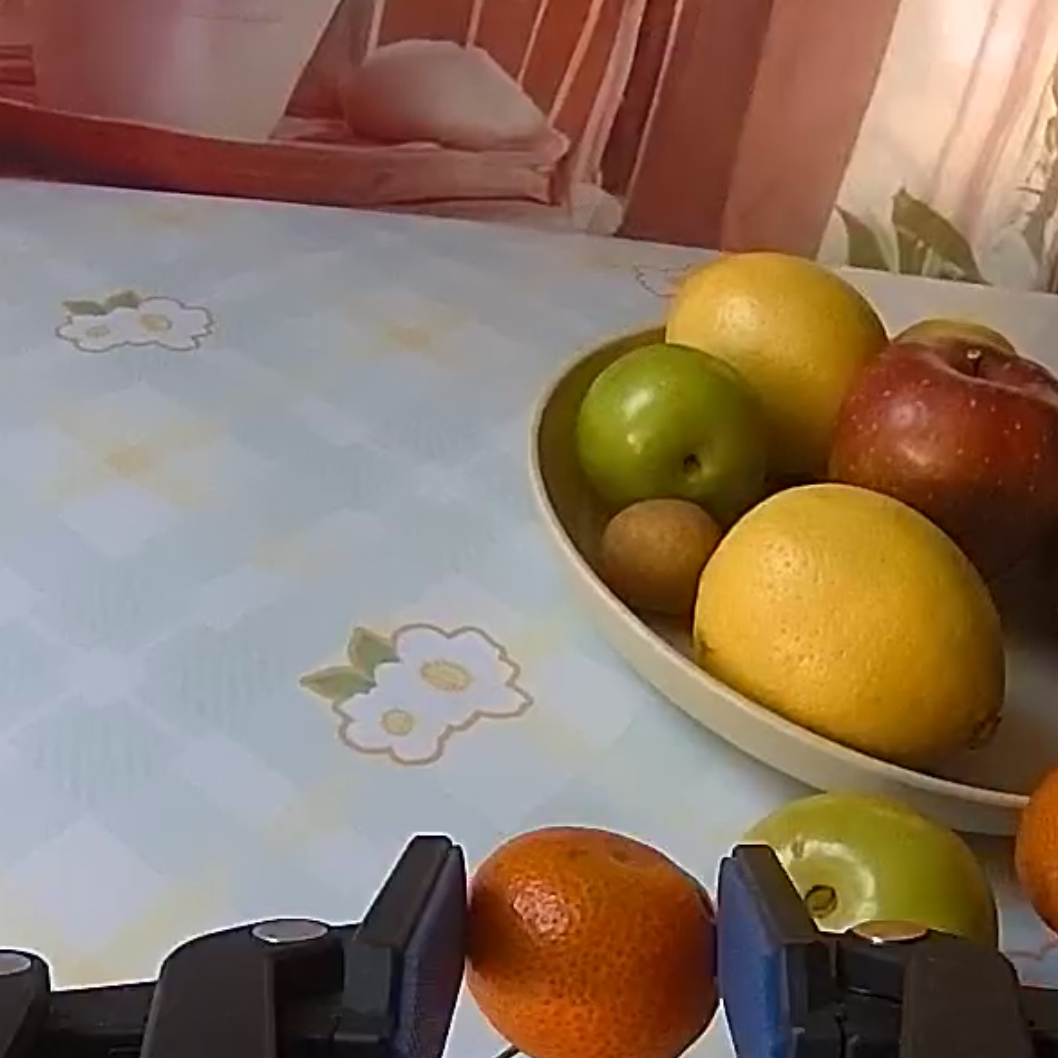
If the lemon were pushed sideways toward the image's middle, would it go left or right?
left
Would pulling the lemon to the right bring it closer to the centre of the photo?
no
